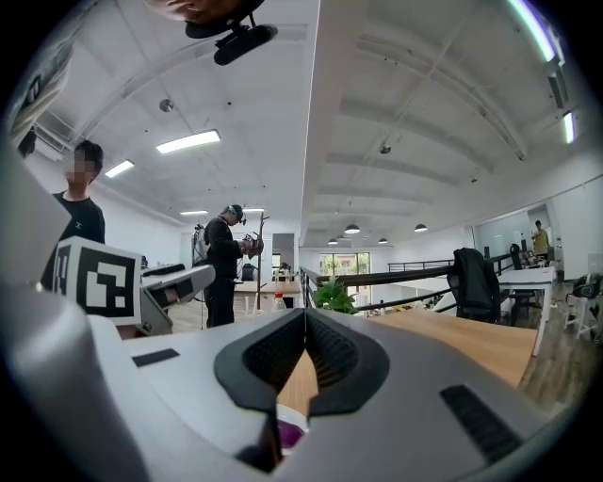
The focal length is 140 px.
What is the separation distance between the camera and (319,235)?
688.2cm

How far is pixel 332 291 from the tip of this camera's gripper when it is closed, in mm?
557

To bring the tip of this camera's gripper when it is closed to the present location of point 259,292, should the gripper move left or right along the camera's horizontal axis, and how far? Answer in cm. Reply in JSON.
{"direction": "left", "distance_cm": 50.7}

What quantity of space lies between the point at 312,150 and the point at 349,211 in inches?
194.98

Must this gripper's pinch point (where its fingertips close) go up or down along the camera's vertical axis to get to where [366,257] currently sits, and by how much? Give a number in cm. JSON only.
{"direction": "down", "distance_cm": 86.3}

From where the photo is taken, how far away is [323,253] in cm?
678.5

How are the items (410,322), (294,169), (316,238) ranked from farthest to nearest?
1. (316,238)
2. (294,169)
3. (410,322)

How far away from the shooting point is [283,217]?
5.918m

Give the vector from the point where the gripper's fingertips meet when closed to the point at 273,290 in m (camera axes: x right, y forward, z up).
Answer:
(-0.379, 1.580, -0.585)

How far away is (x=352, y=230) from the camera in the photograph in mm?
4551

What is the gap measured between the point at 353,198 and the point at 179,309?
606.9 centimetres

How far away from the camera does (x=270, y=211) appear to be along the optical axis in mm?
5936

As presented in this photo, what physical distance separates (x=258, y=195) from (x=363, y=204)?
4.183m

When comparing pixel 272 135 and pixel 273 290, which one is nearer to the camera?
pixel 273 290

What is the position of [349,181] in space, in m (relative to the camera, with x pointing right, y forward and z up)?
(1.408, 4.245, 1.848)

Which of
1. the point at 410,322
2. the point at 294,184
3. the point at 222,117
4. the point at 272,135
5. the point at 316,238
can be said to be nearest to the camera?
the point at 410,322

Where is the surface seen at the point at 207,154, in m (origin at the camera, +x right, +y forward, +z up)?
(-2.369, 2.780, 2.060)

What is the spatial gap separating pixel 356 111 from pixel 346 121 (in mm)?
359

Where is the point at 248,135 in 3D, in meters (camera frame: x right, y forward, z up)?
(-1.213, 2.536, 2.234)

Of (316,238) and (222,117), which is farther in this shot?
(316,238)

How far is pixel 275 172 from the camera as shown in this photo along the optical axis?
3951mm

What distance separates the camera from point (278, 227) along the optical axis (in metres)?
5.844

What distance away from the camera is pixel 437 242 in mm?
5093

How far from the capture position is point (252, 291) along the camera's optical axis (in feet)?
5.222

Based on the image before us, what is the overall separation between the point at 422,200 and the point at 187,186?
9173 millimetres

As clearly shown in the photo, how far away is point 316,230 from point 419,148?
16.995ft

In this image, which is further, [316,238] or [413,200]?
[316,238]
